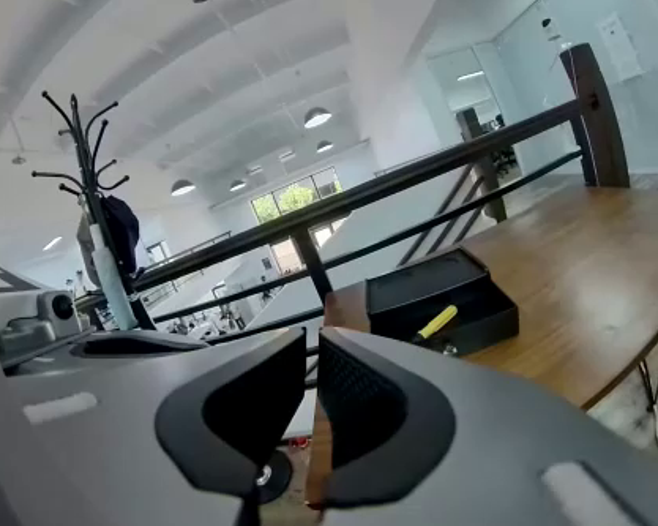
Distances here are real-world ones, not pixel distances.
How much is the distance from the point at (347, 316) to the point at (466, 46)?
The distance separating the point at (347, 316) and the point at (466, 46) is roughly 4.29 m.

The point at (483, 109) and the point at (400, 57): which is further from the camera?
Depth comparison of the point at (483, 109) and the point at (400, 57): the farther is the point at (483, 109).

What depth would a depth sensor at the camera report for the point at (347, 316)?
The camera sees the point at (347, 316) at a depth of 0.62 m.

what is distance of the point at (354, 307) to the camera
The image puts the point at (354, 307) at a depth of 0.65 m.

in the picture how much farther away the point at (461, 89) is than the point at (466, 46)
The point at (461, 89) is farther from the camera than the point at (466, 46) by 0.54 m.

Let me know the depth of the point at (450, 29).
Along the camera's viewing axis, the point at (450, 29) is 2.19 m out.

